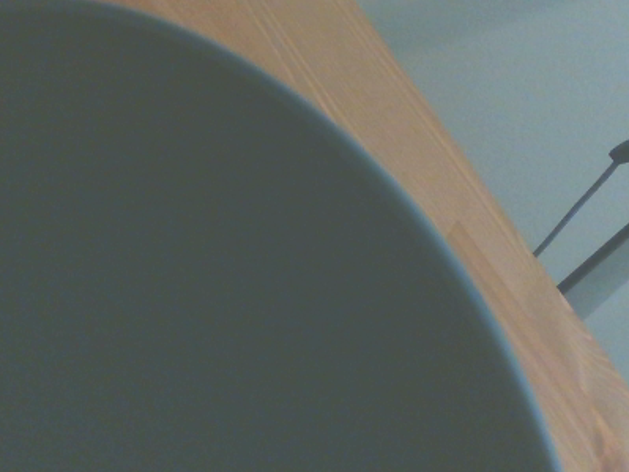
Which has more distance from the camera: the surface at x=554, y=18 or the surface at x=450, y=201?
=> the surface at x=554, y=18
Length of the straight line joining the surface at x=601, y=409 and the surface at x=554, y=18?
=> 35.9 centimetres
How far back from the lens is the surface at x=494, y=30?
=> 82.3 centimetres
